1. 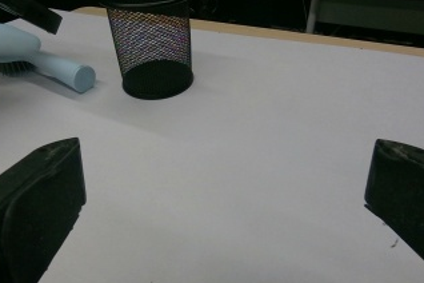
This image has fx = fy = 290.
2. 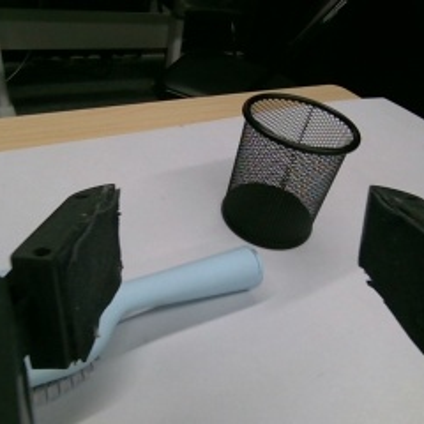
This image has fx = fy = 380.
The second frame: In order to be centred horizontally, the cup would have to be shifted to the left.
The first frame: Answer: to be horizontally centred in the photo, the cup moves right.
